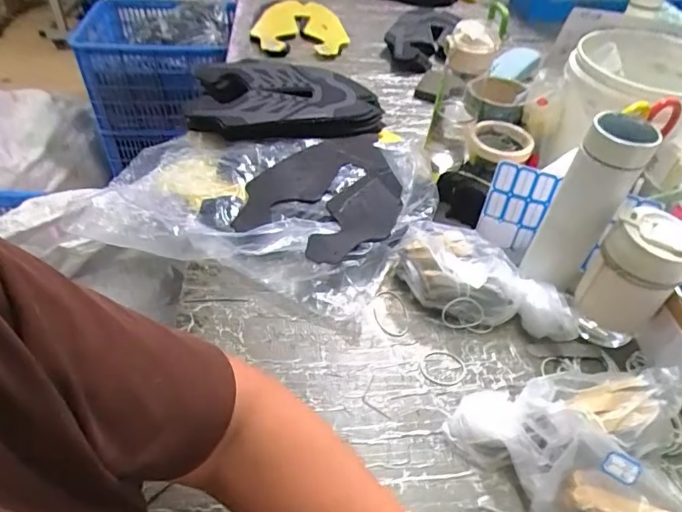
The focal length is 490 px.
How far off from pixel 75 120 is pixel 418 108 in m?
1.238

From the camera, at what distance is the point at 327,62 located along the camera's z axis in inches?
40.39

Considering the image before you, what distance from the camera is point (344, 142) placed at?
79.0 cm

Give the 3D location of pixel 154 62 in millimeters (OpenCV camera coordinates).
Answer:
(-534, -554, 1404)

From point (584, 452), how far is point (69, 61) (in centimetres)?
252.6

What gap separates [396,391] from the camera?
1.704ft

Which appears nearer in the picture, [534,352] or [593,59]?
[534,352]

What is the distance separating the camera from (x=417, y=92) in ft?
3.148

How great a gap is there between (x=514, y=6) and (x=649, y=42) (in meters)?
0.672

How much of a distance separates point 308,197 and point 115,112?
3.697 feet

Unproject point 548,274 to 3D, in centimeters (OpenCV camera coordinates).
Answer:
(25.0, 2.2, 59.3)

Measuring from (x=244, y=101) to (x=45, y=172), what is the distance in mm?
990

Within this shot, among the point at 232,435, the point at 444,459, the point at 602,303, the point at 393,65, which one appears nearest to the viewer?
the point at 232,435

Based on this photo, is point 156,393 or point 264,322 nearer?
point 156,393

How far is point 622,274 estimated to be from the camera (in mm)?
505

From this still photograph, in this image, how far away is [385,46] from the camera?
108.1cm

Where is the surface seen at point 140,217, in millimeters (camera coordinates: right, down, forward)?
(-249, -48, 610)

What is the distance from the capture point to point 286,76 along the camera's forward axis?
2.706 ft

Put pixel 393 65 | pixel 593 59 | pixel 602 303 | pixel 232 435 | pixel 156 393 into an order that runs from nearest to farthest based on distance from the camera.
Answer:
pixel 156 393 → pixel 232 435 → pixel 602 303 → pixel 593 59 → pixel 393 65

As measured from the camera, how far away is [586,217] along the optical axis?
53.4cm

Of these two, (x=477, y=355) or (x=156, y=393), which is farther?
(x=477, y=355)

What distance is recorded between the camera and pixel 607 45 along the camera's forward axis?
0.682m

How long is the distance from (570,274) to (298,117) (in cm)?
46.2
